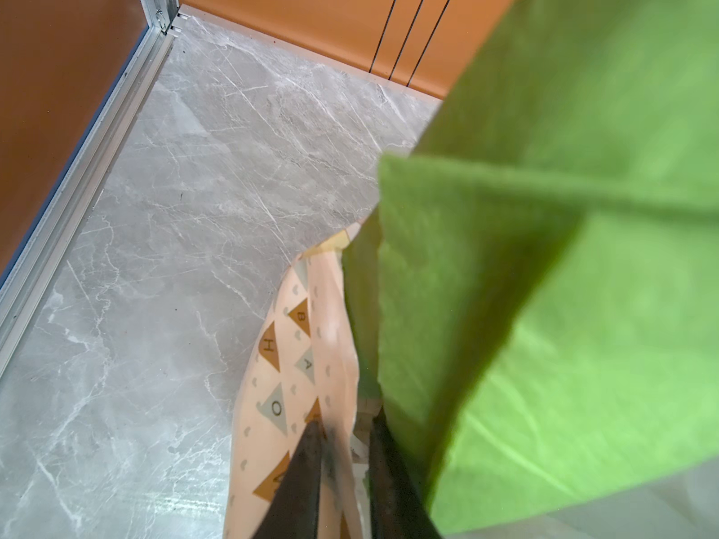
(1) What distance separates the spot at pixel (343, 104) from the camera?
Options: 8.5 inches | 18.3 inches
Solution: 18.3 inches
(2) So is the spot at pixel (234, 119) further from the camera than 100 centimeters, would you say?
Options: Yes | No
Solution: No
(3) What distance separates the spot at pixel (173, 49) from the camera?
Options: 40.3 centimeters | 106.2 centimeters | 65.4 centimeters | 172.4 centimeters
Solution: 40.3 centimeters
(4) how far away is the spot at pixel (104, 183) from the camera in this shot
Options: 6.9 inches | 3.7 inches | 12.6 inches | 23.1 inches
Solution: 12.6 inches
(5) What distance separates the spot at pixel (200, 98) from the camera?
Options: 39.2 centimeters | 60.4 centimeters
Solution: 39.2 centimeters
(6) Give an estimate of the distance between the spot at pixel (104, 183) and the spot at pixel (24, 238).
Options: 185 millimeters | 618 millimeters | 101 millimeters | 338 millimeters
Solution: 101 millimeters
